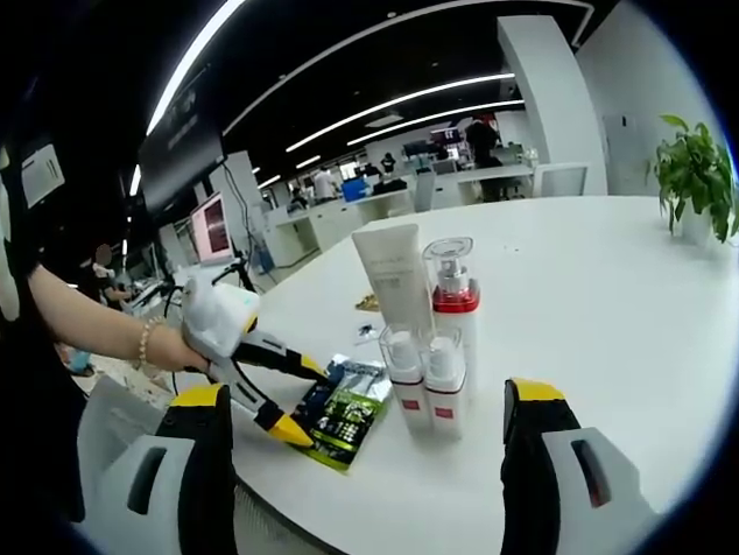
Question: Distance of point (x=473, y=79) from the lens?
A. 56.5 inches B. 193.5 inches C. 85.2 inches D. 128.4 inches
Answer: D

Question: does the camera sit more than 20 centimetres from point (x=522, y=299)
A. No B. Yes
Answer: B

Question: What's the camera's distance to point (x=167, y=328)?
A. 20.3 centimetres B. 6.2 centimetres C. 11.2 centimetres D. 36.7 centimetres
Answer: A

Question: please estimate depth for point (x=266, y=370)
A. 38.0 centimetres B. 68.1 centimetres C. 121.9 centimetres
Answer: A

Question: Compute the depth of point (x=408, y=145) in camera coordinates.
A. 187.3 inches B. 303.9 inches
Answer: A

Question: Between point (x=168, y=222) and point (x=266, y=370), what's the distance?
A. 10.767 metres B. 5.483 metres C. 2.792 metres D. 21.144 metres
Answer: B

